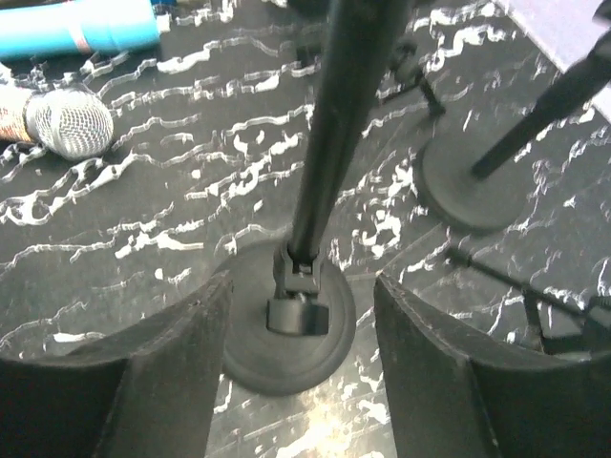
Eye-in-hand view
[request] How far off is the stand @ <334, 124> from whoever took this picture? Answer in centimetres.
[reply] ~7.8 cm
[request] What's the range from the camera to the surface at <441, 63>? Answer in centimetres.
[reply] ~41.8 cm
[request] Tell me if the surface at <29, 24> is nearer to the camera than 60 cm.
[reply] yes
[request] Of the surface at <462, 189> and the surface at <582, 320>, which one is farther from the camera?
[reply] the surface at <462, 189>
